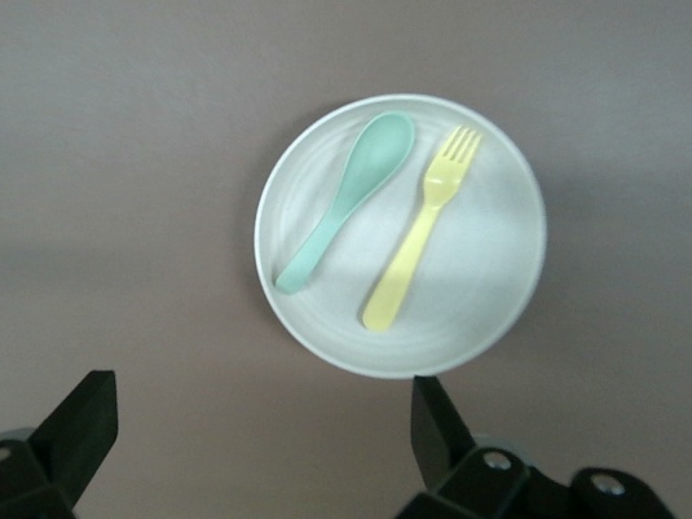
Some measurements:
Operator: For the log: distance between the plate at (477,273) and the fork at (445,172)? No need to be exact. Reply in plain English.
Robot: About 77 mm.
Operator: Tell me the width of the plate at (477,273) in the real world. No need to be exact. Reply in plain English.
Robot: Close to 202 mm.
